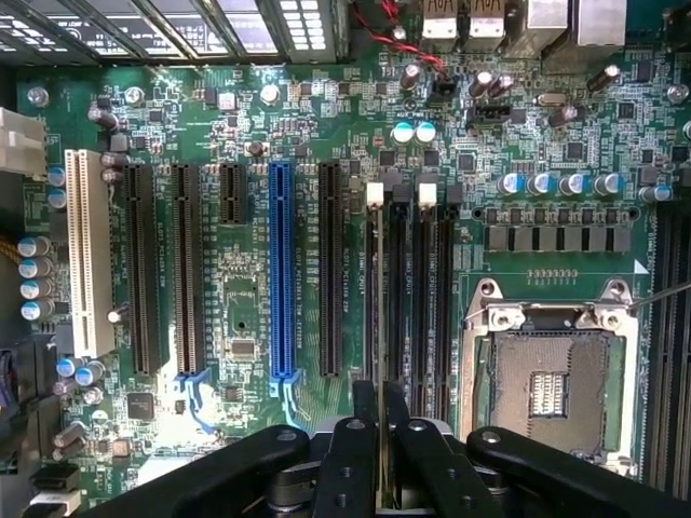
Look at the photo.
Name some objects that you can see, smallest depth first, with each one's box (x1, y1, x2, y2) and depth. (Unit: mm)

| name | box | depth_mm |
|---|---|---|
| red wire | [353, 0, 444, 73] | 157 |
| green computer motherboard | [18, 47, 690, 505] | 181 |

